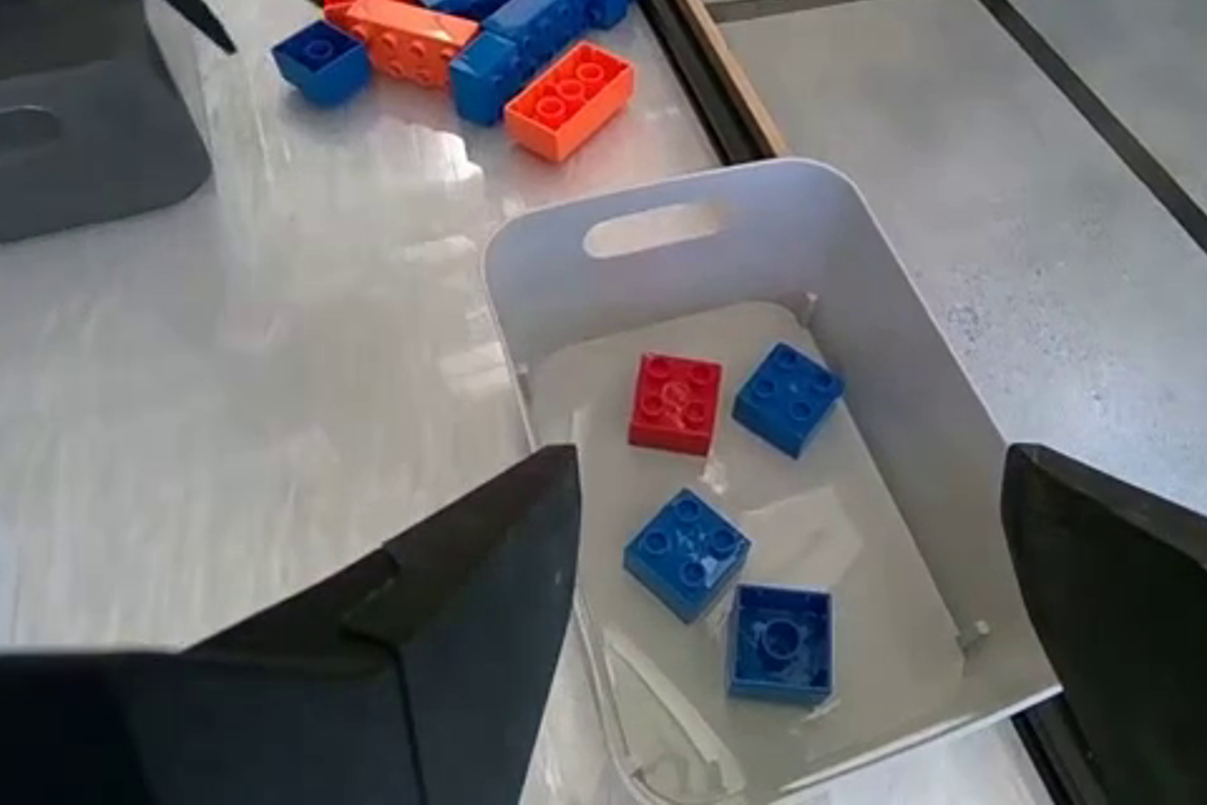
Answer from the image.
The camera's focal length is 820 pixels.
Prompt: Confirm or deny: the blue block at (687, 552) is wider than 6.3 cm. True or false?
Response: false

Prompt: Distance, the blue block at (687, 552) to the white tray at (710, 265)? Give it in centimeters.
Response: 11.4 cm

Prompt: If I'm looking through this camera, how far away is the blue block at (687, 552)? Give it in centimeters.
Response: 27.9 cm

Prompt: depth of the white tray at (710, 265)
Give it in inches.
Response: 12.9 in

